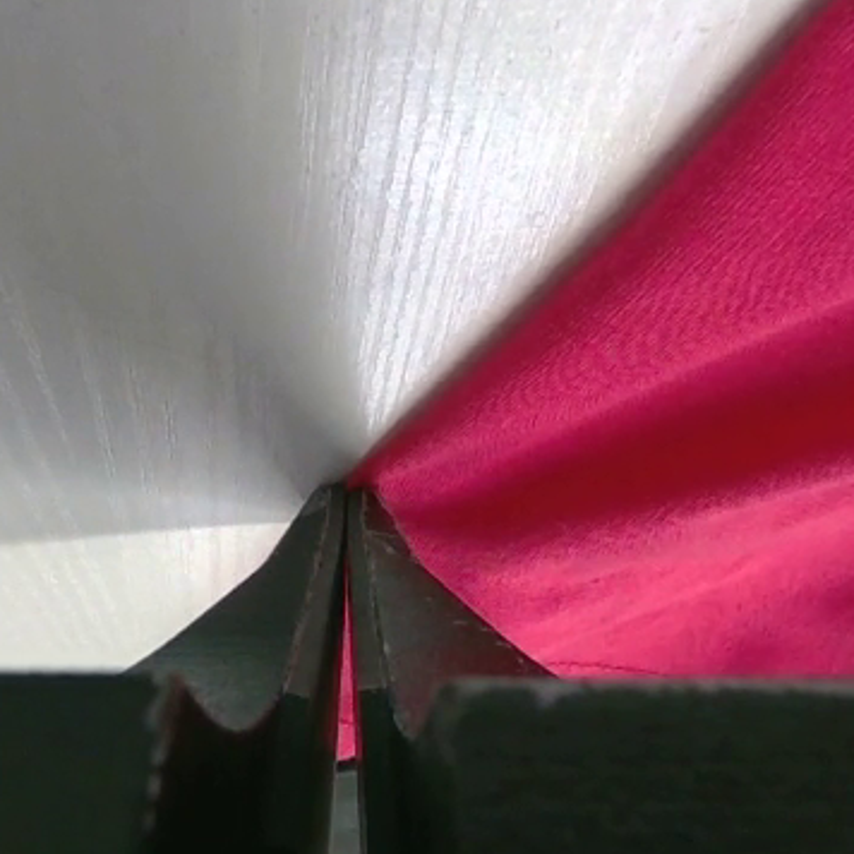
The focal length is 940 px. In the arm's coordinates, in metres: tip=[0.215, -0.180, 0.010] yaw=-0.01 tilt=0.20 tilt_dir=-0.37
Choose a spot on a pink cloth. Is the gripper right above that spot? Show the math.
Pink cloth: pixel (797, 435)
Going straight down, the gripper lands at: (343, 504)
Gap right in the image ≈ 0.061 m
Gap up in the image ≈ 0.024 m
Image right, in the arm's axes = (cos(yaw), sin(yaw)) = (cos(-0.01), sin(-0.01)) = (1.000, -0.010)
Image up, in the arm's axes = (-sin(yaw), cos(yaw)) = (0.010, 1.000)
Move = gap right × image right + gap up × image up = 0.061 × (1.000, -0.010) + 0.024 × (0.010, 1.000) = (0.061, 0.023) m
Target = tip + move = (0.215, -0.180) + (0.061, 0.023) = (0.276, -0.157) m
Distance to move = √(0.061² + 0.023²) = 0.065 m
Lined up (within 0.02 m)? 0.065 ≥ 0.02, so no
